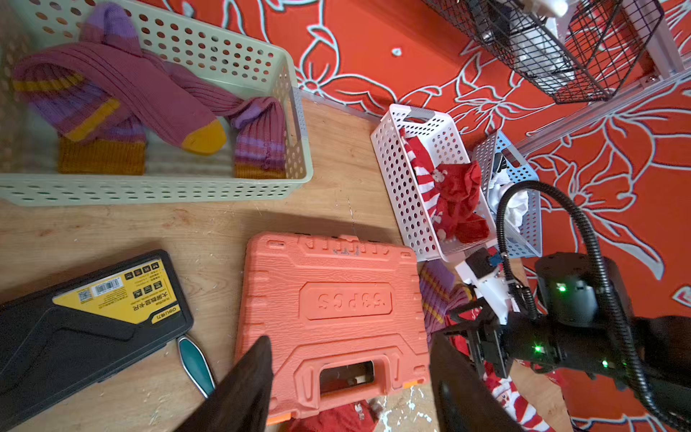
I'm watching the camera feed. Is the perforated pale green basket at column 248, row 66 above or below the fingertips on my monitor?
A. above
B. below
A. above
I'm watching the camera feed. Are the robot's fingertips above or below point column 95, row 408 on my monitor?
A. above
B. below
A. above
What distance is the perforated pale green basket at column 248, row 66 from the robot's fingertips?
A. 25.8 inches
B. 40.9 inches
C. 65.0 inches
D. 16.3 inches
D. 16.3 inches
